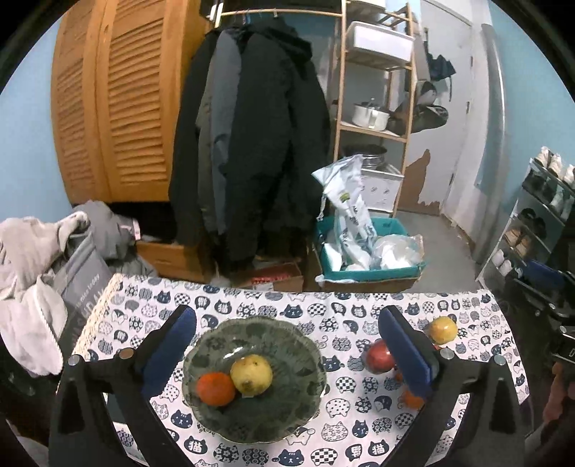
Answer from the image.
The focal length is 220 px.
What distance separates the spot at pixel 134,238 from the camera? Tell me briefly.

About 81.8 cm from the camera.

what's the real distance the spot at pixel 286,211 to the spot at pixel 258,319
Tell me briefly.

37.7 cm or so.

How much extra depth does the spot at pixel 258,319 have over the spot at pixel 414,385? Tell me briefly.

36.7 cm.

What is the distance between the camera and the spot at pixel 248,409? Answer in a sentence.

It's 29.4 cm away.

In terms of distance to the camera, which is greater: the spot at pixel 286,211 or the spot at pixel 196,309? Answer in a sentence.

The farther one is the spot at pixel 286,211.

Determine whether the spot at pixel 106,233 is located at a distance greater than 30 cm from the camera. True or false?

True.

